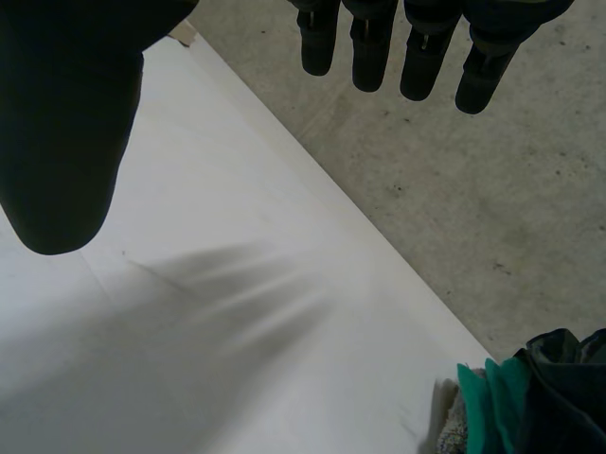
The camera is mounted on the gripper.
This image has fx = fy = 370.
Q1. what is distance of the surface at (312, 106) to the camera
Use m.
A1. I'd say 0.715 m.

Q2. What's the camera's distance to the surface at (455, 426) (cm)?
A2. Its depth is about 25.1 cm.

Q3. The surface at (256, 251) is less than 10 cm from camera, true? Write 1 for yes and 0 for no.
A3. 0

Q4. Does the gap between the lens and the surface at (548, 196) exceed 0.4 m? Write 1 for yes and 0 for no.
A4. 1

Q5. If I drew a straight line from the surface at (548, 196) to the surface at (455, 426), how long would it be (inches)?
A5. Looks like 17.5 in.

